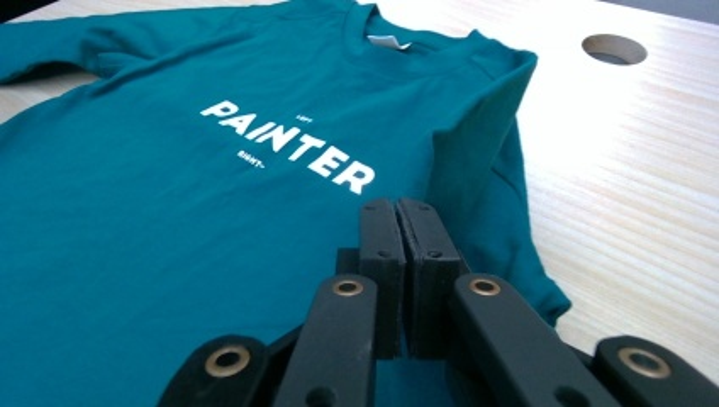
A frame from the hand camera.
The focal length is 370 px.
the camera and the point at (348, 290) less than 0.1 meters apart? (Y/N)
Y
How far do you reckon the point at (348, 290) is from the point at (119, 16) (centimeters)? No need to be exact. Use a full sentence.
The direct distance between the point at (348, 290) and the point at (119, 16) works out to 44 centimeters.
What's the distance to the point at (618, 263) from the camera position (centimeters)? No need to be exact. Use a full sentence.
Relative to the camera, the point at (618, 263) sits at a depth of 19 centimeters.
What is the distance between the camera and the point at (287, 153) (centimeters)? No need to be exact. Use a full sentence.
The z-distance from the camera to the point at (287, 153) is 24 centimeters.
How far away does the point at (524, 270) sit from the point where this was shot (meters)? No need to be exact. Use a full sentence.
The distance between the lens and the point at (524, 270) is 0.17 meters.
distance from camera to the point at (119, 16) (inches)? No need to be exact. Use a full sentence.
The camera sees the point at (119, 16) at a depth of 15 inches.
